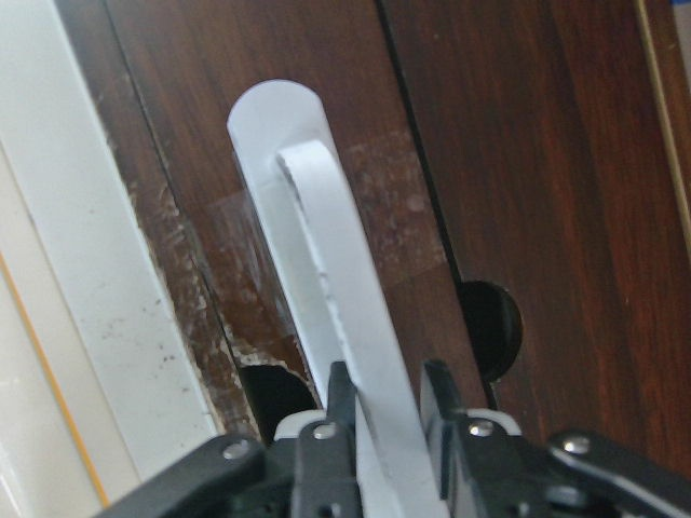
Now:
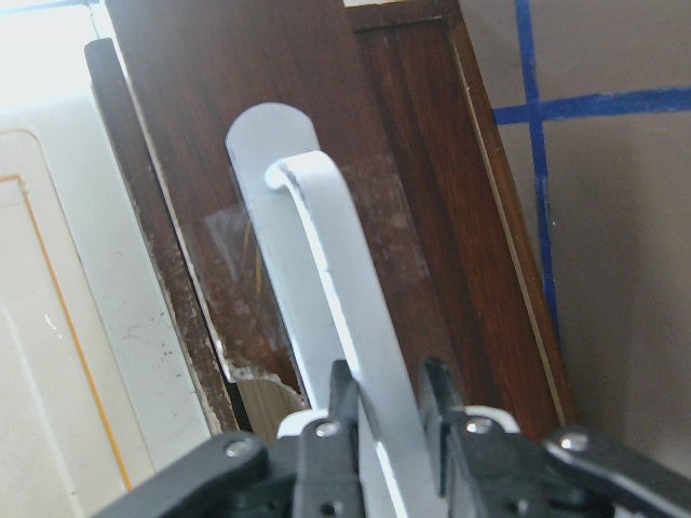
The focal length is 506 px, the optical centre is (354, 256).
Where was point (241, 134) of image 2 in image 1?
moved
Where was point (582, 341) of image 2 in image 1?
out of view
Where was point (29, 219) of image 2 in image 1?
out of view
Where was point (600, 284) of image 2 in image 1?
out of view
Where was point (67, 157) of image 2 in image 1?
[2, 61]
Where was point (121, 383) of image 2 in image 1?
[103, 401]
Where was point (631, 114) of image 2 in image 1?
out of view
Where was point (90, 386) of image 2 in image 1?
[59, 405]
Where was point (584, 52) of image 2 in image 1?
out of view
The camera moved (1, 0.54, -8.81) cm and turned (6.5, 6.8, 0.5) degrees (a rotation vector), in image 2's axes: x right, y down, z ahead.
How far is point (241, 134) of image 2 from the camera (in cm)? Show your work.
In image 1: it moved, so can't triangulate
Estimated depth: about 16.0 cm
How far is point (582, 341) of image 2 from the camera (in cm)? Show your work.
In image 1: out of view, so can't triangulate
Estimated depth: about 29.7 cm
